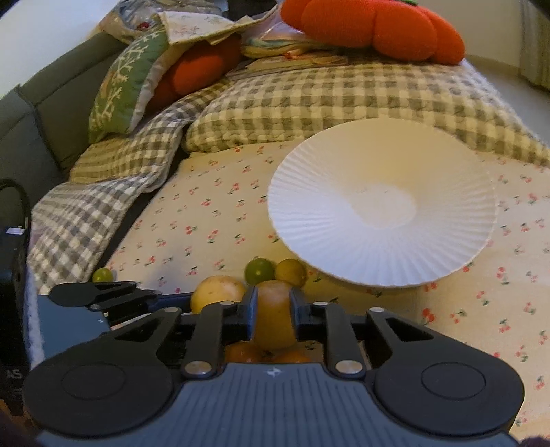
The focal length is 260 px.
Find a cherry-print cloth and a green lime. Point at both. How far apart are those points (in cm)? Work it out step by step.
Cherry-print cloth: pixel (207, 222), depth ~ 30.8 cm
Green lime: pixel (260, 269), depth ~ 21.7 cm
Difference in the image plane ~ 8.3 cm
Depth difference = 30.8 - 21.7 = 9.1 cm
Distance = sqrt(difference in the image plane**2 + depth difference**2) = sqrt(8.3**2 + 9.1**2) = 12.3 cm
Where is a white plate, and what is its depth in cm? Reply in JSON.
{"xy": [382, 202], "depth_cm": 23.5}
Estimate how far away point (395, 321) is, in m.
0.080
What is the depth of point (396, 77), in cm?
28.1
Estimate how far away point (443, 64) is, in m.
0.297
